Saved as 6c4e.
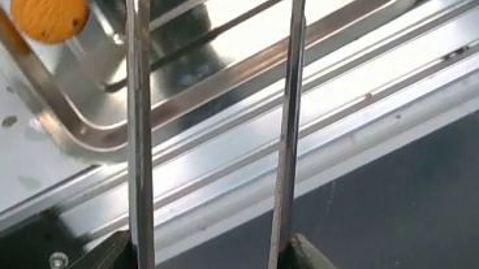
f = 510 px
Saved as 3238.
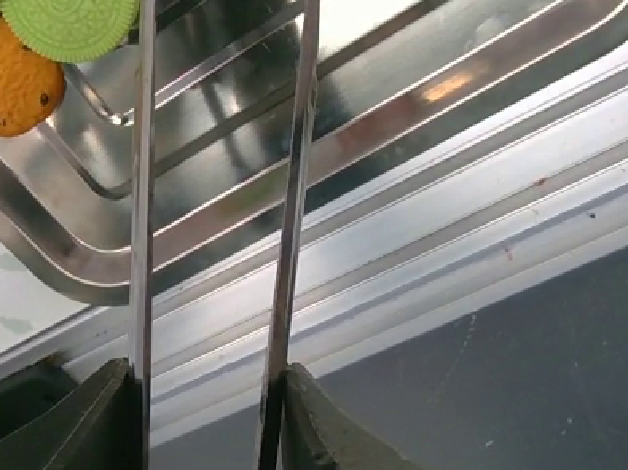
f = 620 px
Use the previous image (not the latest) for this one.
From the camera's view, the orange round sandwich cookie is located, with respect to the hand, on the left.
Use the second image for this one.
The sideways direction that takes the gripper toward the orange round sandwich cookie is left.
